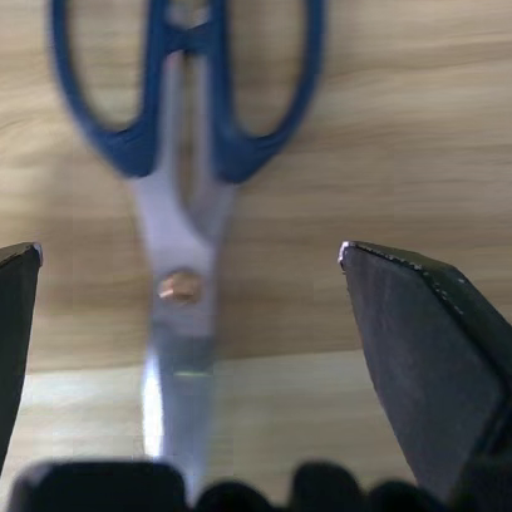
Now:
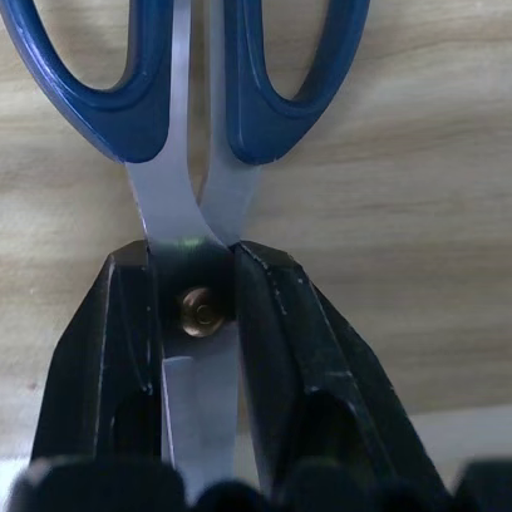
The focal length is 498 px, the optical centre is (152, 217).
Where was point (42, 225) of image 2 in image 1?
[64, 190]
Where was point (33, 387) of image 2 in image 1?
[50, 316]
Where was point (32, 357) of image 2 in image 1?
[51, 292]
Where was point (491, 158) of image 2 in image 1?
[413, 154]
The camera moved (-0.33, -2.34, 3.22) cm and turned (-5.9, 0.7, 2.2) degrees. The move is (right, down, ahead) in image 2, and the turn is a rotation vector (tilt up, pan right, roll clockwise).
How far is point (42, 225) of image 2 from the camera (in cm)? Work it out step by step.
In image 1: (64, 190)
Lens distortion: small
With the camera's turn undone = (64, 190) rotated by (5.9, -0.7, -2.2) degrees = (55, 142)
Parallax in y = 142 − 225 = -83 px
Pixels from centre = 142 − 217 = -75 px
Depth = (focal length × move down − pixels from centre × move ahead) / parallax = (498 × (-2.34) − (-75) × 3.22) / (-83) = (-1165.32 − (-241.5)) / (-83) = -923.82 / (-83) = 11.1 cm
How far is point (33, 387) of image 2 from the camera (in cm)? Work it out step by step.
In image 1: (50, 316)
Lens distortion: small
With the camera's turn undone = (50, 316) rotated by (5.9, -0.7, -2.2) degrees = (48, 268)
Parallax in y = 268 − 387 = -119 px
Pixels from centre = 268 − 217 = 51 px
Depth = (focal length × move down − pixels from centre × move ahead) / parallax = (498 × (-2.34) − 51 × 3.22) / (-119) = (-1165.32 − 164.22) / (-119) = -1329.54 / (-119) = 11.2 cm
